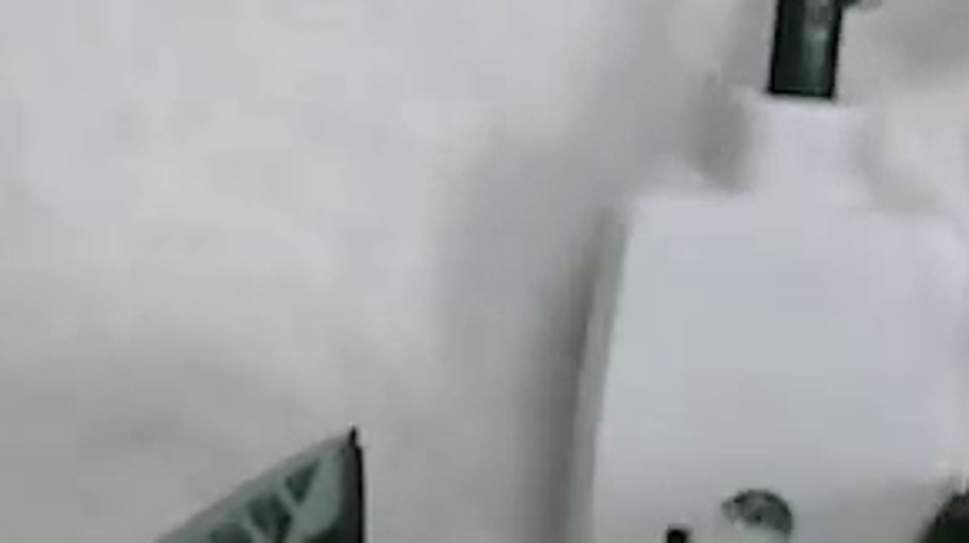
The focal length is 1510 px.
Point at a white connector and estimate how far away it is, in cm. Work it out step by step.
Pixel: (776, 340)
Edge pixels: (584, 420), (951, 458)
Size in pixels = √((951 − 584)² + (458 − 420)²) = 369 px
Actual size ≈ 3.0 cm
Distance from the camera = focal length × actual size ÷ size in pixels = 1510 × 3.0 ÷ 369 = 12.3 cm
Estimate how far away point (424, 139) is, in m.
0.144
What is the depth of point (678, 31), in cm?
13.8
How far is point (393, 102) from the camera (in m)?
0.144
